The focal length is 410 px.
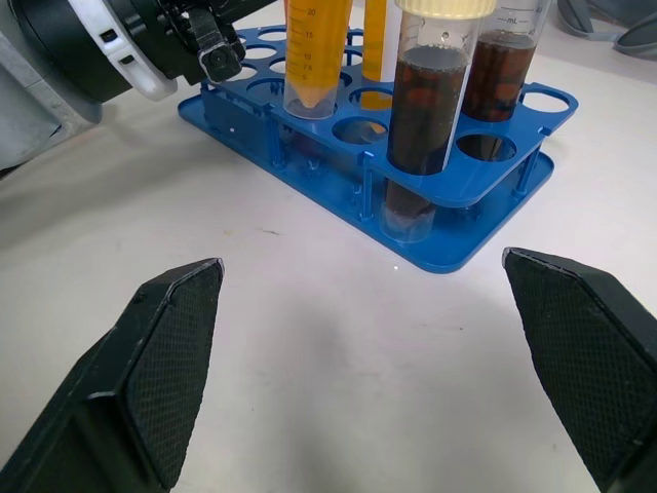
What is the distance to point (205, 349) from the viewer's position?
8.9 cm

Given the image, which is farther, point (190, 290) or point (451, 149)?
point (451, 149)

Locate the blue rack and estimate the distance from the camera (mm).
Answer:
(453, 195), 169 mm

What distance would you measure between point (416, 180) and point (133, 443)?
0.146 m

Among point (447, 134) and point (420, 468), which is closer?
point (420, 468)

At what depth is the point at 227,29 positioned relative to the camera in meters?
0.166

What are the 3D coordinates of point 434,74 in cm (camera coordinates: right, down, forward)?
(4.1, -6.3, 14.8)

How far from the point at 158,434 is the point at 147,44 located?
146mm

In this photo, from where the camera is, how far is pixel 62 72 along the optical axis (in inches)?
6.22

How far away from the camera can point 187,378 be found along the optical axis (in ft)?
0.254

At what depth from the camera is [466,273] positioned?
0.197m

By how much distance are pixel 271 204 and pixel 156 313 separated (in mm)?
170

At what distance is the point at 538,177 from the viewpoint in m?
0.242

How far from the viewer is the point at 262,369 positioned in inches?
6.32

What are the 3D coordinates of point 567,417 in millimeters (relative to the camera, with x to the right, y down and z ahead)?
(46, 32, 76)

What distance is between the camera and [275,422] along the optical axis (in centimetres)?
14.6

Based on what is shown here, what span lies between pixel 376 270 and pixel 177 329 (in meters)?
0.136

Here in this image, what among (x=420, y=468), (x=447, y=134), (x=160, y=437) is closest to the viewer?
(x=160, y=437)
